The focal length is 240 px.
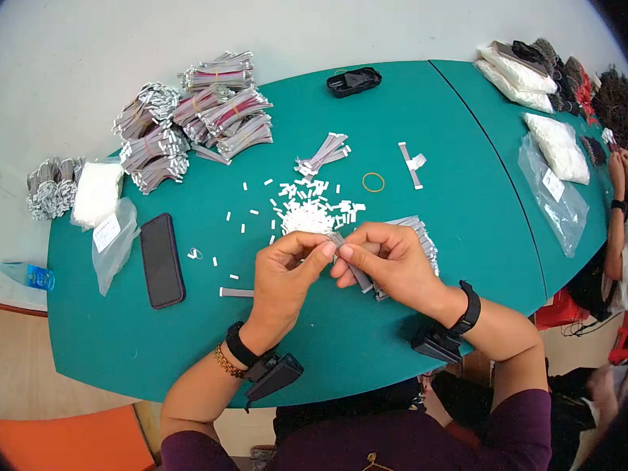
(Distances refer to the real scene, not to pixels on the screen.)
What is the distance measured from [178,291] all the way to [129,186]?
11.56 inches

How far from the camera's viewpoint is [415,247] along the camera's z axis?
0.222 metres

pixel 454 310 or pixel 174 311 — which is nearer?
pixel 454 310

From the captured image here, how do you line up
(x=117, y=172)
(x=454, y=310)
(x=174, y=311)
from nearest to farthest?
(x=454, y=310), (x=174, y=311), (x=117, y=172)

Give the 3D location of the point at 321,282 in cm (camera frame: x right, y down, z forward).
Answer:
(0.9, 5.6, 28.5)

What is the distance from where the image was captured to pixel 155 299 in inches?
12.95

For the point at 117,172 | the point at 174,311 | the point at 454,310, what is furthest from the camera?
the point at 117,172

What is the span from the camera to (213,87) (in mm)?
288

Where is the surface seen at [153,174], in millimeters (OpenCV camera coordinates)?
(-298, -114, 369)

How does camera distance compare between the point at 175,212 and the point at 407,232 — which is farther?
the point at 175,212

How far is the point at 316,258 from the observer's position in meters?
0.234

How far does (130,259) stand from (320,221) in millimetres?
355

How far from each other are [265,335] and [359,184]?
25.3 cm

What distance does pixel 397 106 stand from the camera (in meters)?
0.393

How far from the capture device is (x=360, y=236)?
0.790ft

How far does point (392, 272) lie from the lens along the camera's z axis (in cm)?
21.9

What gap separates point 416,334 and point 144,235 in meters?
0.458

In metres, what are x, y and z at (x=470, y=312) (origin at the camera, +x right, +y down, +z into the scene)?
(0.176, 0.087, 0.219)

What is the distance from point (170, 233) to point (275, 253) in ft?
0.759

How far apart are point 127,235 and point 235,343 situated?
247mm

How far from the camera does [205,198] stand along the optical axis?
1.250ft

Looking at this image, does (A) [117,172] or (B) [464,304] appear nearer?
(B) [464,304]

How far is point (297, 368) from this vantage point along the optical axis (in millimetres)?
227
